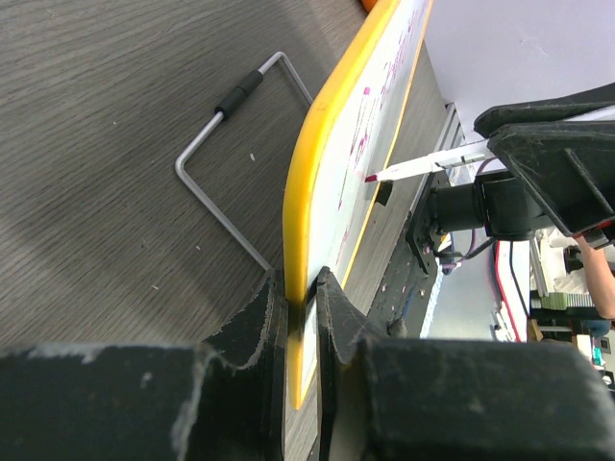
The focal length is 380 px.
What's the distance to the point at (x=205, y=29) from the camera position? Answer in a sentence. From the viewpoint of this photo, the point at (x=205, y=29) is 9.6 inches away.
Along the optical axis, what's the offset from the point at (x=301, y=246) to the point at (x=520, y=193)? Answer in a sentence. Behind the point at (x=301, y=246), at a greater camera distance, sits the point at (x=520, y=193), by 13.0 inches.
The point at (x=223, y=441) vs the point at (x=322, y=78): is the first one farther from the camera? no
